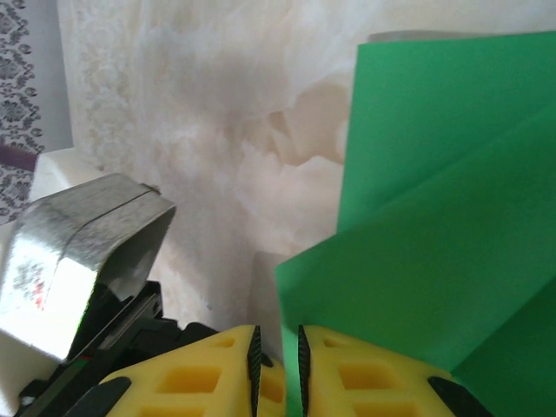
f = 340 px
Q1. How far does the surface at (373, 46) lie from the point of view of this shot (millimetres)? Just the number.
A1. 91

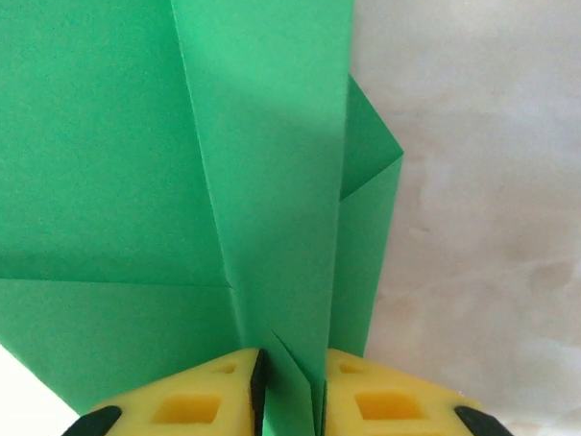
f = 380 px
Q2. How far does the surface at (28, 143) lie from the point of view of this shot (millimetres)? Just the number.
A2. 103

